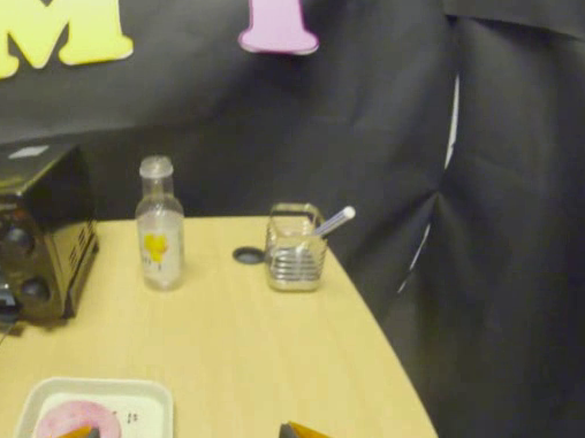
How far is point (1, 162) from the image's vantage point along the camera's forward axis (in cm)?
37.3

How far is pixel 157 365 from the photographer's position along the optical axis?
324 millimetres

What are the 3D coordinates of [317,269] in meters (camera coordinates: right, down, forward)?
(0.035, 0.076, 0.498)

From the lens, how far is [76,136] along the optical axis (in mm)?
632

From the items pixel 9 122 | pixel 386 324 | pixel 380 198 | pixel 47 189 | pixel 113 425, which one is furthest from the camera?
pixel 386 324

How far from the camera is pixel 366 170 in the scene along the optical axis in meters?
0.831

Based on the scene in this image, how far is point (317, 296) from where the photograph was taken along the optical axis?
489 mm

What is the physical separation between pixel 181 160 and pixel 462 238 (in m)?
0.654

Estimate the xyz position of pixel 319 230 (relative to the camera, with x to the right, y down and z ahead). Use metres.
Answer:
(0.034, 0.015, 0.464)

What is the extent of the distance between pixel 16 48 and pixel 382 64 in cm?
76.6

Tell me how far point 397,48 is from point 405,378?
75.6 centimetres

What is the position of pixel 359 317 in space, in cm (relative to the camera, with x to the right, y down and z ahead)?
(9.2, 13.8, 45.7)

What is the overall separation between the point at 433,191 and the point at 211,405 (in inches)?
31.53

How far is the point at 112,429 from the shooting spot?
0.235 meters

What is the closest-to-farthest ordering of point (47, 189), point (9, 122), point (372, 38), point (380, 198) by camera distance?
point (47, 189) < point (9, 122) < point (372, 38) < point (380, 198)

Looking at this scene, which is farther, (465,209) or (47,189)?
(465,209)

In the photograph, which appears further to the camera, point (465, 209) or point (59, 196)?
point (465, 209)

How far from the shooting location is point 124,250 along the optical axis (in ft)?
1.776

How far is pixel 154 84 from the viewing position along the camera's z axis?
646 mm

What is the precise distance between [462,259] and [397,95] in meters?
0.434

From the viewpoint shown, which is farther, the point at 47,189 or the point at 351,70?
the point at 351,70

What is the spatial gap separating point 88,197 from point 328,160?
1.644 feet

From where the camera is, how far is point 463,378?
72.5cm
